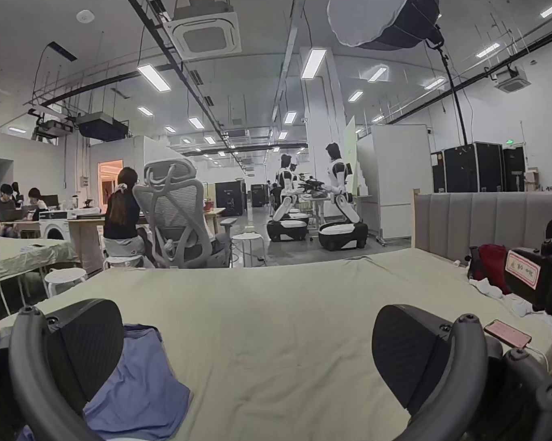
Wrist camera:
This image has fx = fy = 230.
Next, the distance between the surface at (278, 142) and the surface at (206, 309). 7.55 m
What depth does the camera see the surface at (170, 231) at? 1.40 m
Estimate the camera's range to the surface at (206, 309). 0.80 m
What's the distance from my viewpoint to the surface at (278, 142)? 7.70 m
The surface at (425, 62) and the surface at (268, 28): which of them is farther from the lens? The surface at (425, 62)
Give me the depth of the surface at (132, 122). 6.18 m
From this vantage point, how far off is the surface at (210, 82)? 6.36 m
